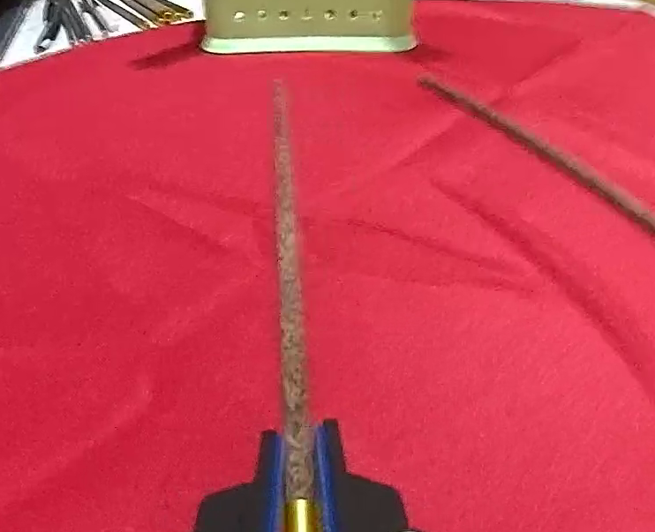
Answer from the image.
Could you estimate how far pixel [139, 370] is from the camera? No need to be exact. Answer in a sentence.
The camera is 15cm from pixel [139, 370].
Is pixel [159, 295] more than 40cm from where the picture was taken? Return a boolean.
False
Find out if pixel [491, 193] is farther than 17cm from the camera
Return a boolean.
True
Which of pixel [234, 348] or pixel [495, 27] is the shorter distance from the camera? Tell me briefly.
Pixel [234, 348], I think.
Estimate how far from the lens pixel [424, 404] is. No need to be exact. Answer in a sentence.
Its depth is about 14cm.
From the camera, how far is pixel [176, 195]? No need to be exact. Tell me briefly.
Somewhere near 21cm.
